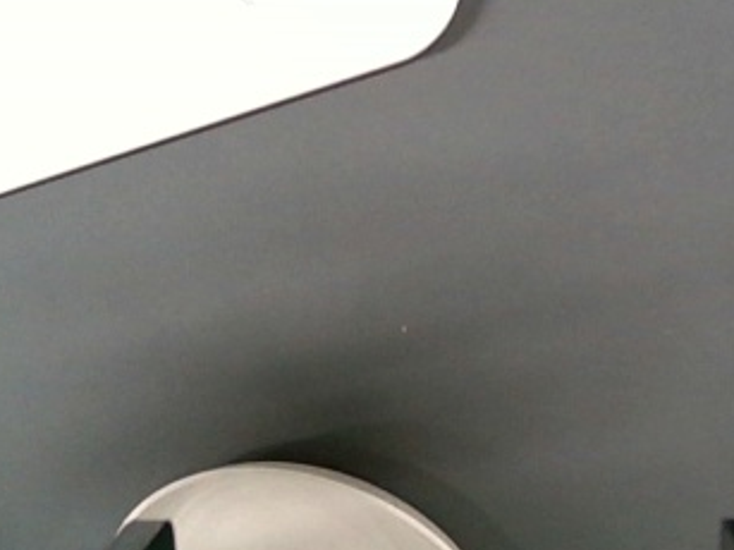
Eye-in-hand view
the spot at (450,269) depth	15 inches
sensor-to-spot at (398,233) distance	15 inches
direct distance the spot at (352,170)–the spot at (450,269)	2 inches
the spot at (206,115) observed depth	15 inches
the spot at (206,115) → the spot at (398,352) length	5 inches
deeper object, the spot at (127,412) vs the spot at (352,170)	The spot at (127,412)
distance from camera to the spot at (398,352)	16 inches
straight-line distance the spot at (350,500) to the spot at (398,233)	5 inches
